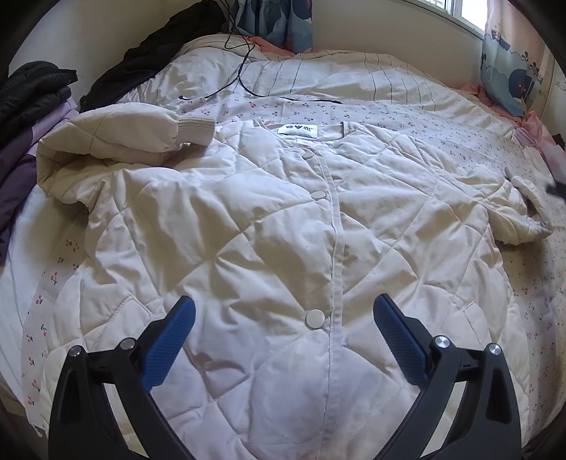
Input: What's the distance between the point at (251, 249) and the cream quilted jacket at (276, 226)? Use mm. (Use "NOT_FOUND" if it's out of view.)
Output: 27
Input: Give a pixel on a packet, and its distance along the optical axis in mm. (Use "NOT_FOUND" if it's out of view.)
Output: NOT_FOUND
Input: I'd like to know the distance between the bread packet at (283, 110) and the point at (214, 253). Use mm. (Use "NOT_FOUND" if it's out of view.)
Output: NOT_FOUND
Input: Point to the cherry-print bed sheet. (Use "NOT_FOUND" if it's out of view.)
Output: (442, 117)
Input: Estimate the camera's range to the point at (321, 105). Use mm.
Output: 437
